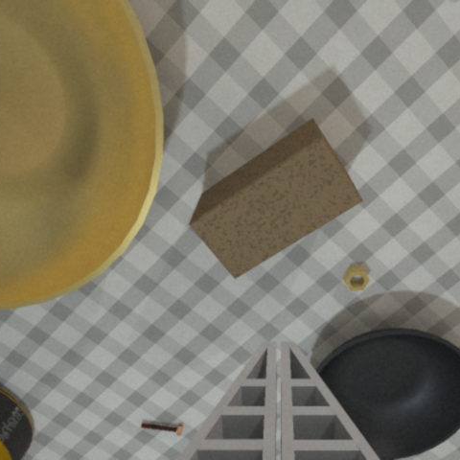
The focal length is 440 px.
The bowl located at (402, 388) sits 219 mm from the gripper's fingertips.
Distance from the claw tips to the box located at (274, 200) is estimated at 99 mm.
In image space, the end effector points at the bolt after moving down.
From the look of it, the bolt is 305 mm from the camera.
